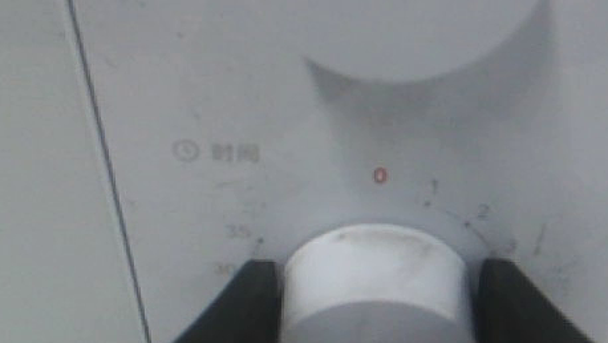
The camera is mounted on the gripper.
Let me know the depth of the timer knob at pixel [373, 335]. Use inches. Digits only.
4.3
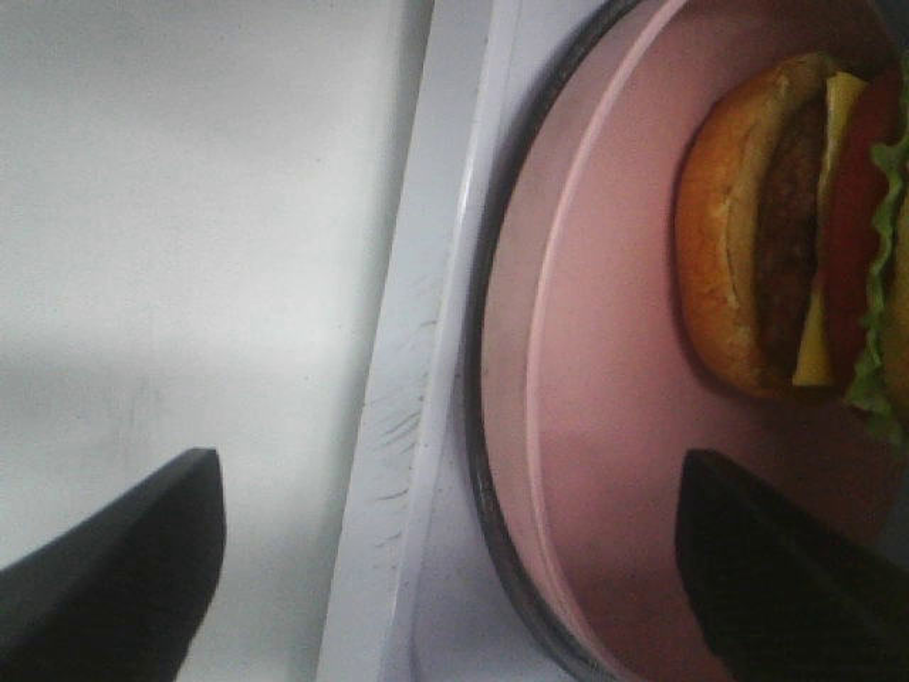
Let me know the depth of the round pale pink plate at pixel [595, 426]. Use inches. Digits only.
7.9
